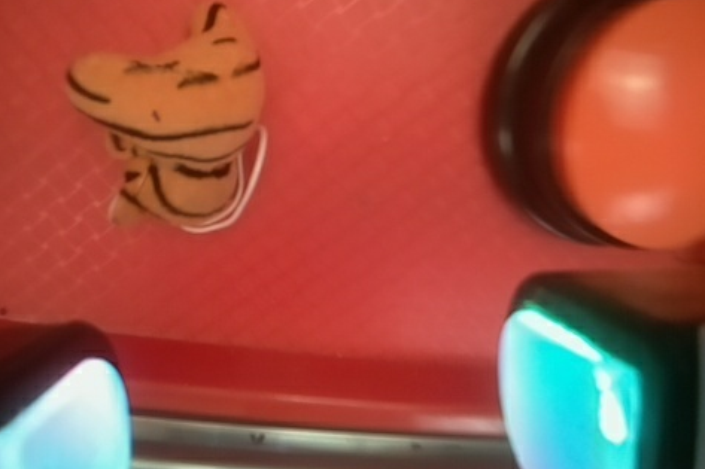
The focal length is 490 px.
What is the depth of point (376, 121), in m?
0.149
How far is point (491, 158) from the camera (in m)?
0.154
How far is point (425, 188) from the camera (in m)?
0.155
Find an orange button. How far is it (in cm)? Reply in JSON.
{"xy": [661, 119], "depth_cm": 12.0}
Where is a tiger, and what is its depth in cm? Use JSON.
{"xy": [172, 133], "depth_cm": 10.8}
